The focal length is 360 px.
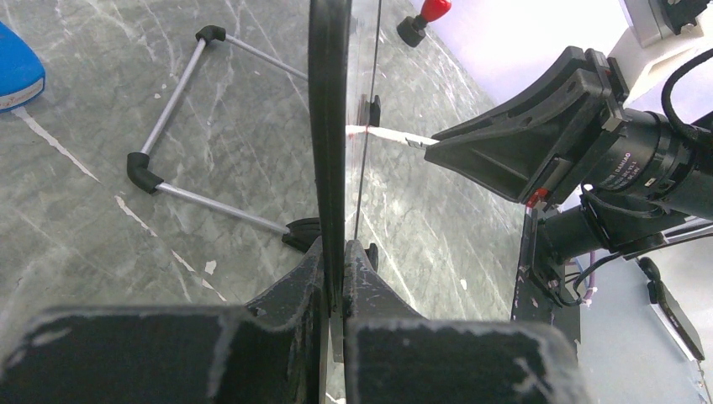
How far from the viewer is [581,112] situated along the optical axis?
0.711 feet

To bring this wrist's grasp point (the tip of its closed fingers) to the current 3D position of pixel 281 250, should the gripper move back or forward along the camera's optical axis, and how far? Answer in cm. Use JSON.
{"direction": "forward", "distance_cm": 9.7}

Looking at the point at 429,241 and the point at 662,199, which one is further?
the point at 429,241

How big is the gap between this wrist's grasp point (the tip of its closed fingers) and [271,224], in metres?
0.111

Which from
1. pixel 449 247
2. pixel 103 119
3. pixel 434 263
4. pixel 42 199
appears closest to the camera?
pixel 42 199

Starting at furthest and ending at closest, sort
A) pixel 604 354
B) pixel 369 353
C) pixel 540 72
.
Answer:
1. pixel 540 72
2. pixel 604 354
3. pixel 369 353

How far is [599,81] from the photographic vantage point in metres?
0.212

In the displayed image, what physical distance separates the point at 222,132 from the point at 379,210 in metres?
0.147

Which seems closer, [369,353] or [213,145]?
[369,353]

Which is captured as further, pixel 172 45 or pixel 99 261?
pixel 172 45

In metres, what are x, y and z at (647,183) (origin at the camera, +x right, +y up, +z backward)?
(0.195, 0.014, -0.239)

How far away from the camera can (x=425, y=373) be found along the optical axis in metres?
0.031

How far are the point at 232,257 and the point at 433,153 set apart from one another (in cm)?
16.9

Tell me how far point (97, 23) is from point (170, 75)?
0.051m

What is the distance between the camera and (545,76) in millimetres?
255

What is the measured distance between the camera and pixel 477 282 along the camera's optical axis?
1.224ft

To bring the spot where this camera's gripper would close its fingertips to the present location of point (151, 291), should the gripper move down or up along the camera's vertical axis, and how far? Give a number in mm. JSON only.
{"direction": "down", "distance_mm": 28}

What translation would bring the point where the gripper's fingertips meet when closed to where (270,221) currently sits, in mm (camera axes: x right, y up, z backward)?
(-52, 6, -99)

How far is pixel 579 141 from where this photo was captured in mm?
231

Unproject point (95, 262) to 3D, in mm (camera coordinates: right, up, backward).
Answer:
(-128, -29, -177)

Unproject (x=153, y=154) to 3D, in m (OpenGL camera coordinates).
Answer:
(-0.123, 0.030, -0.220)

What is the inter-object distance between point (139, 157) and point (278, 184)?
9.2cm

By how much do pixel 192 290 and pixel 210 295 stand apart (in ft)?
0.034

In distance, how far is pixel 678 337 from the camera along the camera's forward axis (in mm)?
707

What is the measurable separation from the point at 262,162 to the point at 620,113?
9.09 inches

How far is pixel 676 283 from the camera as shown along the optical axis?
876 mm

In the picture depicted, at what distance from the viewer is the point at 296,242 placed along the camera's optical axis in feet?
0.813
